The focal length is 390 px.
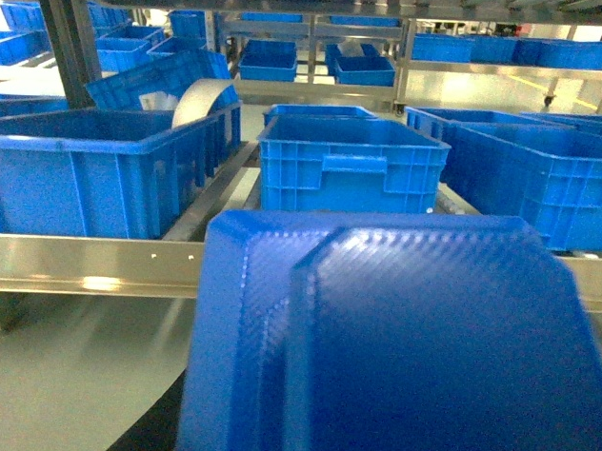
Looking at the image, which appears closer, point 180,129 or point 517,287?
point 517,287

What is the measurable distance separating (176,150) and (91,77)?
705 mm

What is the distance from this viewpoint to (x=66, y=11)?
107.2 cm

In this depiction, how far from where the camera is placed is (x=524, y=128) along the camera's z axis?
3.195ft

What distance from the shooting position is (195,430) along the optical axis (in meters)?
0.066

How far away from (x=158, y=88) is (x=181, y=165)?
0.392 meters

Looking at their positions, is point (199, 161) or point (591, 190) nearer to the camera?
point (591, 190)

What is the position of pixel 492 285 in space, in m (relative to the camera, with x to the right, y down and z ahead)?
(0.035, 0.011, 0.069)

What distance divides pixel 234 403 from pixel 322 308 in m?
0.022

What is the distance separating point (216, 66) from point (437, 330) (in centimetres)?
127.3

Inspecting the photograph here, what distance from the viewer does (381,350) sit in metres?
0.060

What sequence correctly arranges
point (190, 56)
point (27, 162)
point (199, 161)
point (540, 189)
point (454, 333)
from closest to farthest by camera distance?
point (454, 333), point (27, 162), point (540, 189), point (199, 161), point (190, 56)

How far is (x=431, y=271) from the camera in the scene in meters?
0.070

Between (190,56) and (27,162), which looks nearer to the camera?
(27,162)

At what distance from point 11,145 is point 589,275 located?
0.873 metres

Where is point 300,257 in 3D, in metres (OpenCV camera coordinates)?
(0.000, 0.006, 0.074)

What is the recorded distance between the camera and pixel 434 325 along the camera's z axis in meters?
0.065

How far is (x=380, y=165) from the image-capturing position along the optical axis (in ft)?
2.025

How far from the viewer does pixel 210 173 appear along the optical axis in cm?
96.6

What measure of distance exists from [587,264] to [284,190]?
19.58 inches

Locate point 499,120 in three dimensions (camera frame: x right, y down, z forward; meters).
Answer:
(0.705, -0.375, 1.359)

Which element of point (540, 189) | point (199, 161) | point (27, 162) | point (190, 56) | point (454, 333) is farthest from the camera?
point (190, 56)

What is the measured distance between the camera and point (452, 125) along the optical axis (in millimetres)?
981
